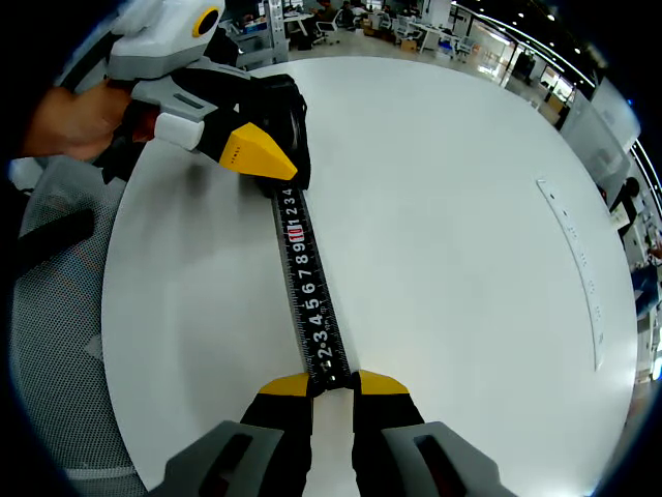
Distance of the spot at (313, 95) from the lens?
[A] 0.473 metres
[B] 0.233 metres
[B]
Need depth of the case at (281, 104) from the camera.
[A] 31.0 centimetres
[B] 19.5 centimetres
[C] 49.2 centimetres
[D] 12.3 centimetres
[D]
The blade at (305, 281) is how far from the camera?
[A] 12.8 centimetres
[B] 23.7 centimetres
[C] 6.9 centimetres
[A]
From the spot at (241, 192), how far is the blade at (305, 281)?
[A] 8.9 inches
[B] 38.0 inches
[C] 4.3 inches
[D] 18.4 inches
[C]
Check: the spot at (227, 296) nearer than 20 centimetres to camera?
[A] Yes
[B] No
[A]
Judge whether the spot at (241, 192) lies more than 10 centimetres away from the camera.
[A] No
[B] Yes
[B]
